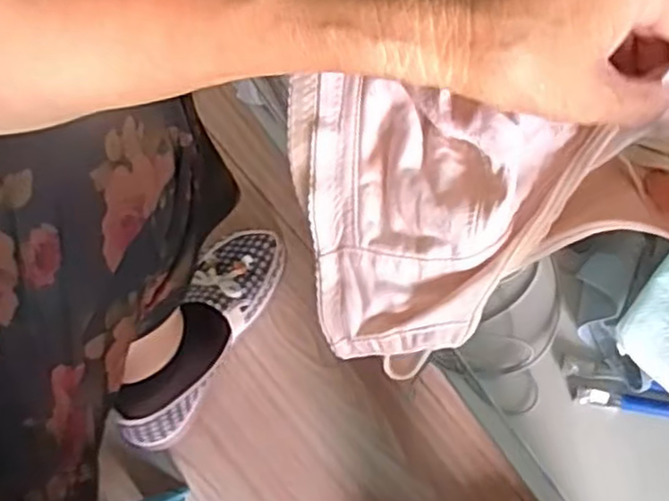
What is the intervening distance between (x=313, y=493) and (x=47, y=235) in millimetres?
462

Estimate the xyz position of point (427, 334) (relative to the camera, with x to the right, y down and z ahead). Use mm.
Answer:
(41, 36, 297)

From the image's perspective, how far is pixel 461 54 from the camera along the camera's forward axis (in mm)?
254

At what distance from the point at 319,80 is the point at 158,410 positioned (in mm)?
433

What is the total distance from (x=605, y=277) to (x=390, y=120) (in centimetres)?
21.4

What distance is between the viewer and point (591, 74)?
254 millimetres

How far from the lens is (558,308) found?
479 mm

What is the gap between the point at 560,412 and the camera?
0.458 m

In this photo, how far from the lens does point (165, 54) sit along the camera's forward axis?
0.926 feet

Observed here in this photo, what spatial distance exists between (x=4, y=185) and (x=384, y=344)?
19.0 centimetres

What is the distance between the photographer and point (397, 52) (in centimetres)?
25.7

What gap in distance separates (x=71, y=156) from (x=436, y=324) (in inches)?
7.54

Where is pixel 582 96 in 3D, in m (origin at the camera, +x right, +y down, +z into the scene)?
(0.097, -0.060, 0.259)

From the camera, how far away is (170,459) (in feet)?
2.475

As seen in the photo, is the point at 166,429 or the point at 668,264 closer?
the point at 668,264

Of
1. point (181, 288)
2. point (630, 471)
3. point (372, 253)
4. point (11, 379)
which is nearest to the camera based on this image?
point (372, 253)

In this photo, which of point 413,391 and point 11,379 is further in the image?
point 413,391

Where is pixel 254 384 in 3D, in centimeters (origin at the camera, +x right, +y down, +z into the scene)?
(-7.9, 14.1, 76.6)

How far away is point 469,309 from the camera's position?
29.5cm

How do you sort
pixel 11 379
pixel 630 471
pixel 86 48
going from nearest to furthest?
pixel 86 48 → pixel 11 379 → pixel 630 471

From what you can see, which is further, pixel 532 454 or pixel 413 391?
pixel 413 391

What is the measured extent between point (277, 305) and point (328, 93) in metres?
0.472

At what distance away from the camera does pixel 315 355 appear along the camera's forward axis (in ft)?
2.522
